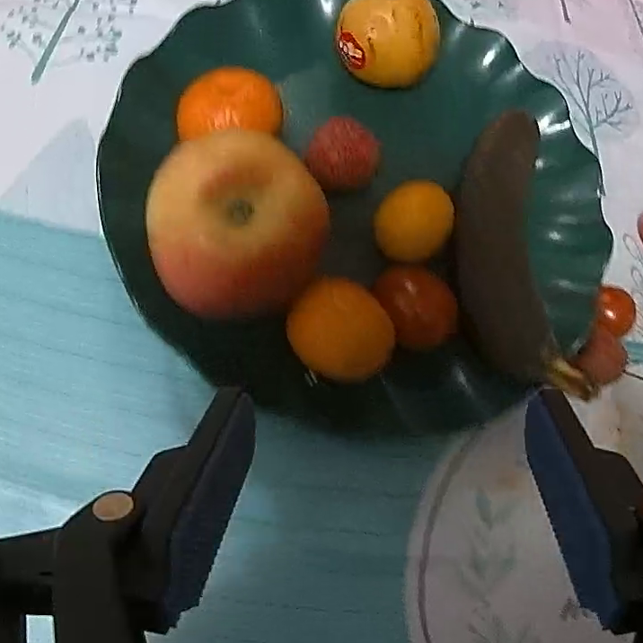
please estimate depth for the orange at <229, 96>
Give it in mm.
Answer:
216 mm, roughly.
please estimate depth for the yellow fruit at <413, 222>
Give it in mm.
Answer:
224 mm, roughly.
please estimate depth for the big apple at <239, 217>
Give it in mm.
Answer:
178 mm, roughly.
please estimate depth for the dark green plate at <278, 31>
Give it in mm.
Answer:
271 mm, roughly.
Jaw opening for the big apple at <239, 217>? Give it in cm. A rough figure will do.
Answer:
Looks like 6 cm.
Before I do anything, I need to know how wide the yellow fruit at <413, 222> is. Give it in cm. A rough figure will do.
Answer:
It measures about 3 cm.
